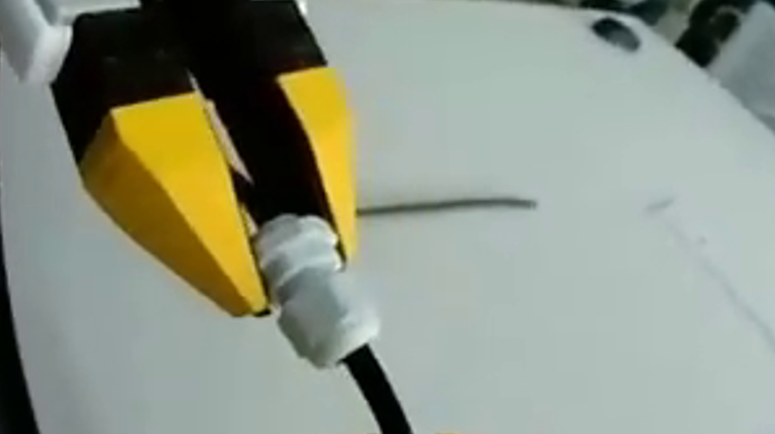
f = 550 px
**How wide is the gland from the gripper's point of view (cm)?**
1.8

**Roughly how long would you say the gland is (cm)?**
3.3

